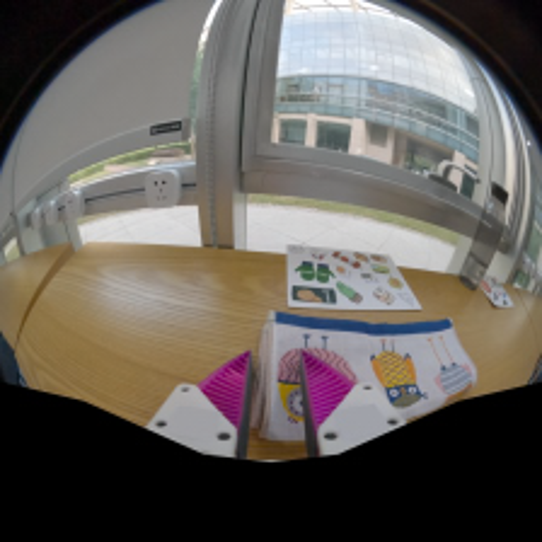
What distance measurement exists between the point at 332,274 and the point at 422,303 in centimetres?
16.2

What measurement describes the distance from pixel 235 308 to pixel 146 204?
28.2 cm

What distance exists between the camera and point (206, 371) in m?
0.185

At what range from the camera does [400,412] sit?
13.3 centimetres

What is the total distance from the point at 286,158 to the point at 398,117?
0.268m

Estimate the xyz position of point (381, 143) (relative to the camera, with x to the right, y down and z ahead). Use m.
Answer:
(0.222, -0.256, 0.328)

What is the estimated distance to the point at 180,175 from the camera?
32.9 cm

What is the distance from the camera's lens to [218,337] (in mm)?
220

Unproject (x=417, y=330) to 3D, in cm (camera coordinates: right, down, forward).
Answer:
(18.9, 7.8, 21.7)

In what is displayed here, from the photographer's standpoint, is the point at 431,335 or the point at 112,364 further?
the point at 431,335

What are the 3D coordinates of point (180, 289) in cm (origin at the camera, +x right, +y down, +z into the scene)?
(-12.7, 2.6, 27.7)

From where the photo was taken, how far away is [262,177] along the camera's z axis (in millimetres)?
360

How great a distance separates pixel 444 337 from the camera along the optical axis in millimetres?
202

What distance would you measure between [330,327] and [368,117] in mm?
395

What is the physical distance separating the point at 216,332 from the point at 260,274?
0.388ft

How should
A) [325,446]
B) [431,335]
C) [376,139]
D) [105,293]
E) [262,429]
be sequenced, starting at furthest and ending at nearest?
[376,139] > [105,293] > [431,335] > [262,429] > [325,446]

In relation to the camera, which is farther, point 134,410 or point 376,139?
point 376,139

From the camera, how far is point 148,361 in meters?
0.182

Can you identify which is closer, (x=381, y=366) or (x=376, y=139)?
(x=381, y=366)

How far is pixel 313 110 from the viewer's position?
309 mm

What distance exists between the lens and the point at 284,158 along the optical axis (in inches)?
13.31

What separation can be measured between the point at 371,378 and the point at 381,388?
1.5cm

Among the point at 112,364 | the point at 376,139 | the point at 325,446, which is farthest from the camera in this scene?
the point at 376,139
